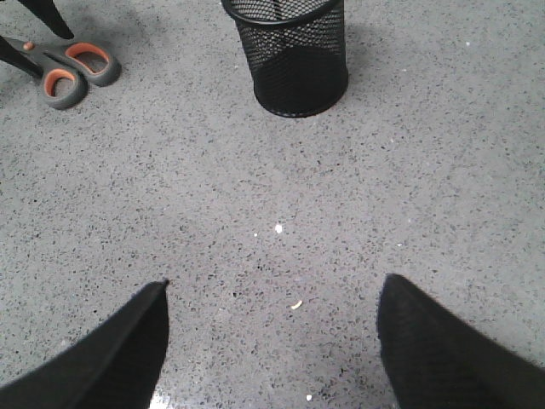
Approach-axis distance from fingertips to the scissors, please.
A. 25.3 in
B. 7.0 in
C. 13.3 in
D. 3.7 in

C. 13.3 in

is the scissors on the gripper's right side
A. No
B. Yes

A. No

